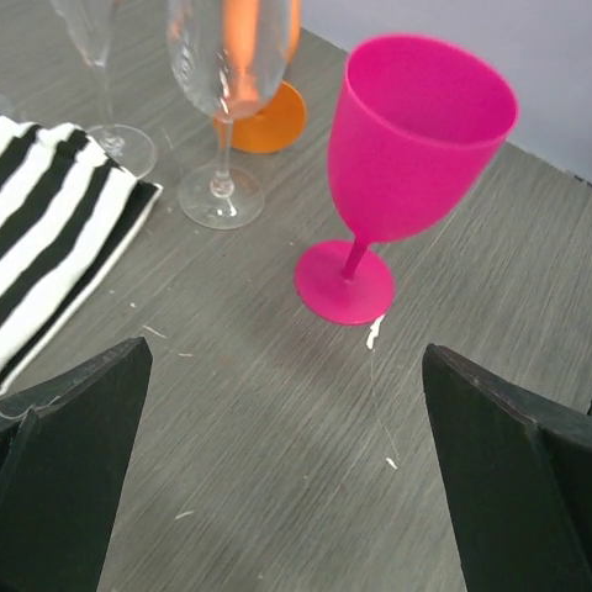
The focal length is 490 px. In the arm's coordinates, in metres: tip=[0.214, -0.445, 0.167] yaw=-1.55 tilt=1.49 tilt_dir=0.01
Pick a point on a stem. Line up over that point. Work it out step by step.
Stem: pixel (350, 271)
Spot straight below the gripper: (246, 479)
Error right in the picture ≈ 0.065 m
Error up in the picture ≈ 0.142 m
Picture right, in the arm's axes = (cos(yaw), sin(yaw)) = (cos(-1.55), sin(-1.55)) = (0.021, -1.000)
Picture up, in the arm's axes = (-sin(yaw), cos(yaw)) = (1.000, 0.021)
Move = error right * picture right + error up * picture up = 0.065 * (0.021, -1.000) + 0.142 * (1.000, 0.021) = (0.143, -0.062) m
Target = tip + move = (0.214, -0.445) + (0.143, -0.062) = (0.357, -0.507) m
Length of the move = sqrt(0.143^2 + (-0.062)^2) = 0.156 m
Lined up before the move (within 0.02 m)? 0.156 >= 0.02, so no
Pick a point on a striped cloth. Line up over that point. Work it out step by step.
Striped cloth: pixel (19, 215)
Spot straight below the gripper: (246, 479)
Error right in the picture ≈ -0.171 m
Error up in the picture ≈ 0.167 m
Picture right, in the arm's axes = (cos(yaw), sin(yaw)) = (cos(-1.55), sin(-1.55)) = (0.021, -1.000)
Picture up, in the arm's axes = (-sin(yaw), cos(yaw)) = (1.000, 0.021)
Move = error right * picture right + error up * picture up = -0.171 * (0.021, -1.000) + 0.167 * (1.000, 0.021) = (0.163, 0.175) m
Target = tip + move = (0.214, -0.445) + (0.163, 0.175) = (0.377, -0.270) m
Length of the move = sqrt(0.163^2 + 0.175^2) = 0.239 m
Lined up before the move (within 0.02 m)? 0.239 >= 0.02, so no
